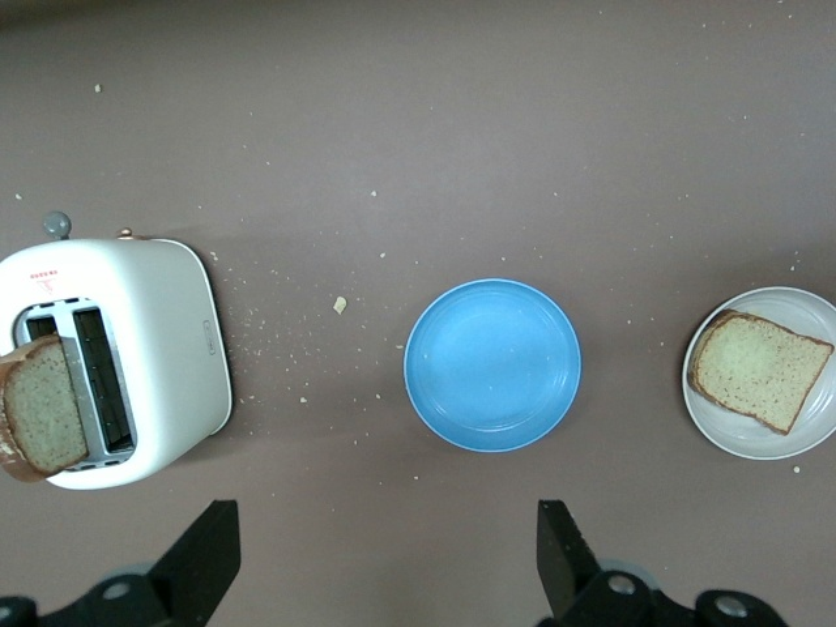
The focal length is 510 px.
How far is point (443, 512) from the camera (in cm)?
61.5
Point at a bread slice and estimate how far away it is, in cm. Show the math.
Location: (42, 431)
Opposite edges: (18, 347), (49, 476)
Apparent size = √((49 − 18)² + (476 − 347)²) = 133 px
Real size ≈ 10.5 cm
Depth = focal length × real size ÷ apparent size = 510 × 10.5 ÷ 133 = 40.3 cm
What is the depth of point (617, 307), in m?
0.582
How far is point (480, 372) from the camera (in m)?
0.589
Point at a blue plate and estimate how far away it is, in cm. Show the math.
Location: (491, 359)
Opposite edges: (414, 326), (570, 404)
Apparent size = √((570 − 414)² + (404 − 326)²) = 174 px
Real size ≈ 19.8 cm
Depth = focal length × real size ÷ apparent size = 510 × 19.8 ÷ 174 = 58.0 cm
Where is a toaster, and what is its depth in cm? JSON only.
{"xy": [128, 303], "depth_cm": 43.1}
